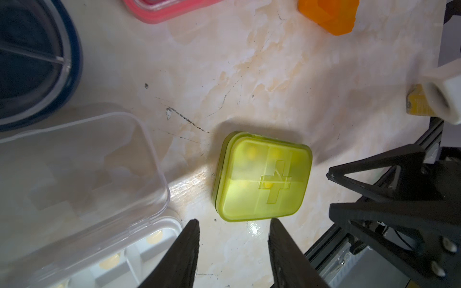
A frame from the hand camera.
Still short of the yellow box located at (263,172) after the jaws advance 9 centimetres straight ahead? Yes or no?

no

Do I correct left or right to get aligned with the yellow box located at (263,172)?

right

